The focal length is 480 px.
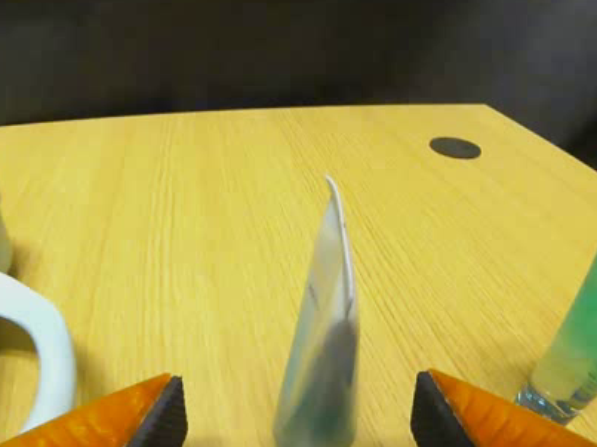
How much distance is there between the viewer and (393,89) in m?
0.56

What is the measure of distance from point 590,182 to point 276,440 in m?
0.41

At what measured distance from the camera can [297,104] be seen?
538mm

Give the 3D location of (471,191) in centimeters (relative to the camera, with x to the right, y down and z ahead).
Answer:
(14.4, -2.9, 37.5)

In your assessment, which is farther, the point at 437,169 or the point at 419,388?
the point at 437,169

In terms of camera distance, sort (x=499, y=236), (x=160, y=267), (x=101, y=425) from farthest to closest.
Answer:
(x=499, y=236), (x=160, y=267), (x=101, y=425)

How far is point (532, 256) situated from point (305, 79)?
0.34m

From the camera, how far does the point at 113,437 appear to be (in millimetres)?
102

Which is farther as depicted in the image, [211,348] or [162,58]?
[162,58]

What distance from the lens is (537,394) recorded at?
0.17 m

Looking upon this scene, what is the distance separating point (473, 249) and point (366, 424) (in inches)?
6.57

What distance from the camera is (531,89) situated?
572 millimetres

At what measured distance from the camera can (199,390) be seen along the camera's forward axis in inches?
7.81

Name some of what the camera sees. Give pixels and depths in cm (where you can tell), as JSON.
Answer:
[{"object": "tube", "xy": [322, 345]}, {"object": "counter", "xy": [196, 240], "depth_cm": 29.9}]

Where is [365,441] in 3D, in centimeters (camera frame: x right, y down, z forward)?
(2.7, 10.4, 17.8)

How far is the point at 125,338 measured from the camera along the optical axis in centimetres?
22.2

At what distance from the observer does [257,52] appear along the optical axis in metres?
0.49

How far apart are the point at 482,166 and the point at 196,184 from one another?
0.856ft
